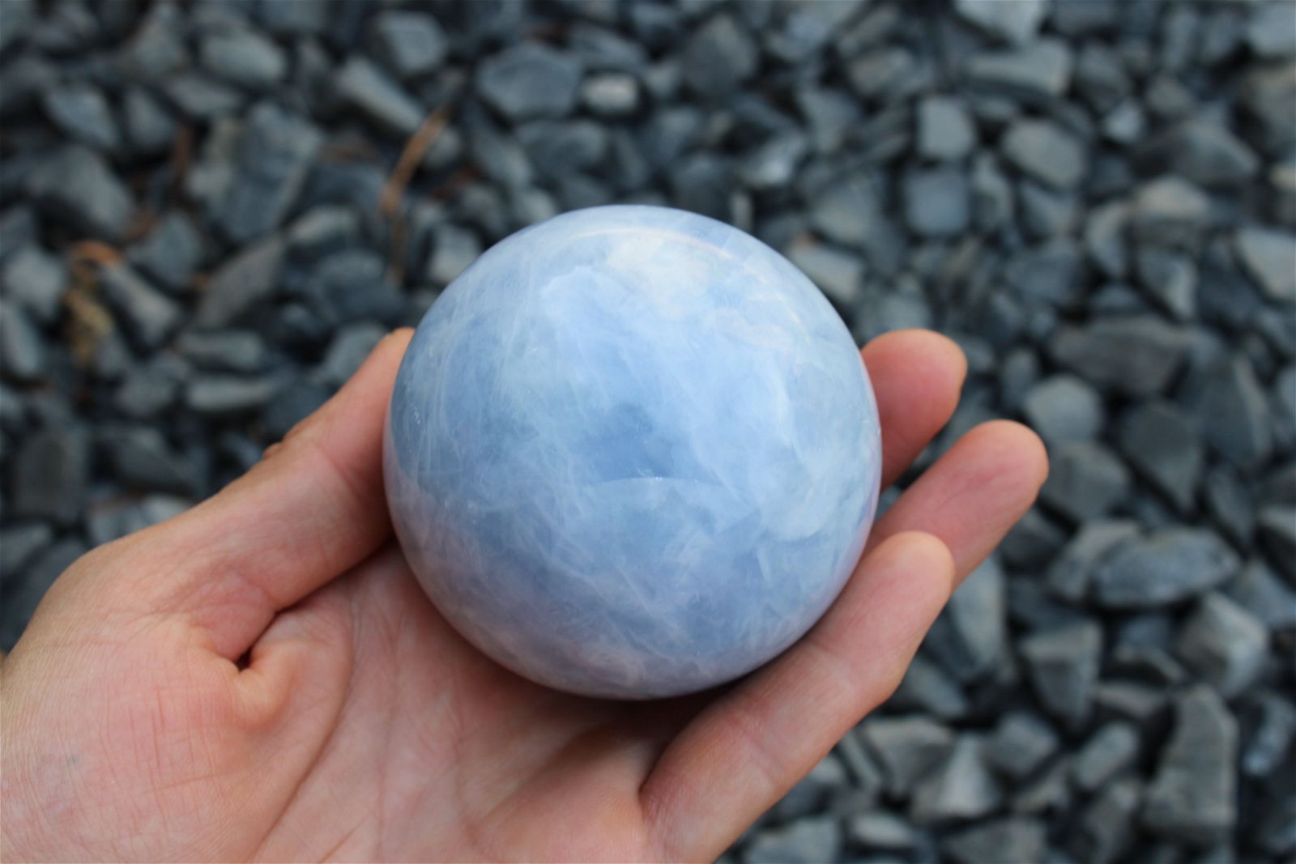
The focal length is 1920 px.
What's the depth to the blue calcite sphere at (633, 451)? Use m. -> 0.316 metres
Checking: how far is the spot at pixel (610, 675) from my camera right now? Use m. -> 0.331 metres
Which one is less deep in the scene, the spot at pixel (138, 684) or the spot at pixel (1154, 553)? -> the spot at pixel (138, 684)
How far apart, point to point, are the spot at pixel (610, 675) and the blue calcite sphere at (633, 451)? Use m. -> 0.042 metres
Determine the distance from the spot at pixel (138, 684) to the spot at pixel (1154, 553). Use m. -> 0.232 metres
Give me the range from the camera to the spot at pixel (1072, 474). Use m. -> 0.455 metres
